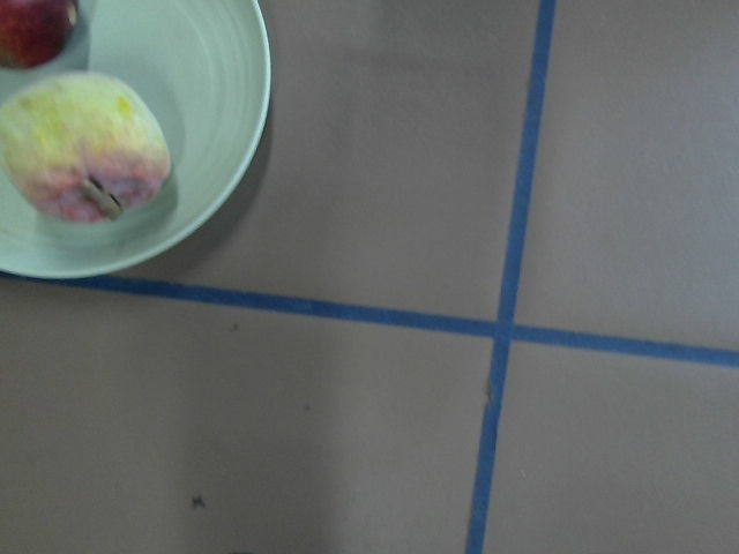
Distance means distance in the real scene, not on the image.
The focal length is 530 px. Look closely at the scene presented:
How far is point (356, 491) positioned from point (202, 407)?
10.5cm

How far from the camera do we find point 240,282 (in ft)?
1.053

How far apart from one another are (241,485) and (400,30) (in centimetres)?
29.0

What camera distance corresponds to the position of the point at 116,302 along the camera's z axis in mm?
320

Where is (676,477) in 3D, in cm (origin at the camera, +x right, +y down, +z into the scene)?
(18.4, 12.2, 32.2)

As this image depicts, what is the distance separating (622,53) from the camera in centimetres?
32.6

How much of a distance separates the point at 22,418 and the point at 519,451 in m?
0.298

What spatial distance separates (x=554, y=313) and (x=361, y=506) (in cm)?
16.4

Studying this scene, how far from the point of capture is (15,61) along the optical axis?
12.09 inches

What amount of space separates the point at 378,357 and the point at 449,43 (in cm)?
19.5

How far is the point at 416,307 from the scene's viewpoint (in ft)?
1.056

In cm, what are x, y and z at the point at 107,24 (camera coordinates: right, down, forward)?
(-15.6, -14.9, 31.5)

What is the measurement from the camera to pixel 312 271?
12.66 inches

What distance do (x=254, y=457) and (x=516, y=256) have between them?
198 mm

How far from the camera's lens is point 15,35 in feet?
0.980

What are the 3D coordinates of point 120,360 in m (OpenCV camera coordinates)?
(-0.150, 0.051, 0.320)

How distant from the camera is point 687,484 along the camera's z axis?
1.056ft

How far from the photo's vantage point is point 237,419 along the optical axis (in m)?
0.320
